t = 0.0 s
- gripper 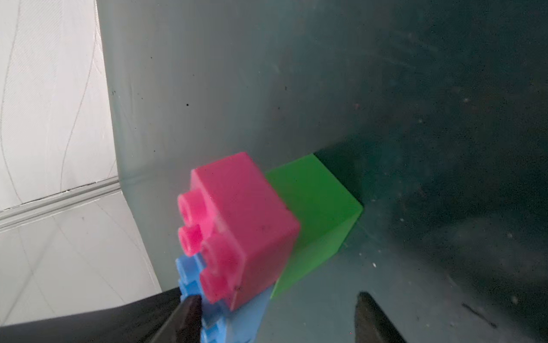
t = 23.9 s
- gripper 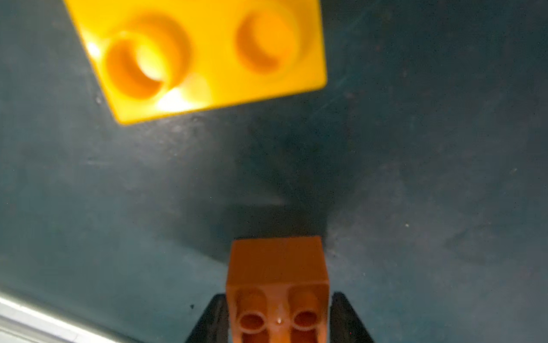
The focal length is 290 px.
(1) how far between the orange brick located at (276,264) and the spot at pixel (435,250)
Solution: 0.064 meters
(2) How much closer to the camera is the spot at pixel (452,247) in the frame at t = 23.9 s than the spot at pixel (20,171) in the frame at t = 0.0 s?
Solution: 0.531 meters
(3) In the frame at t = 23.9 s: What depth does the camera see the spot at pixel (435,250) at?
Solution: 0.115 meters
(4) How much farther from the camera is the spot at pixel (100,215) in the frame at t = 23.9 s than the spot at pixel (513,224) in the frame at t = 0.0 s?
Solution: 0.026 meters
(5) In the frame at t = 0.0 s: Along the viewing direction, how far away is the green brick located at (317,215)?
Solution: 0.110 meters
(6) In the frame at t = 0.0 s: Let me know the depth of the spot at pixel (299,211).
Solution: 0.109 meters
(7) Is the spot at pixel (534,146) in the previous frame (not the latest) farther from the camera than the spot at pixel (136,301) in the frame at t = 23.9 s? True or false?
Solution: false
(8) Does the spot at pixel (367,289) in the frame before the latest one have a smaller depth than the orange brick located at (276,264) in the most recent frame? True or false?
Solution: false
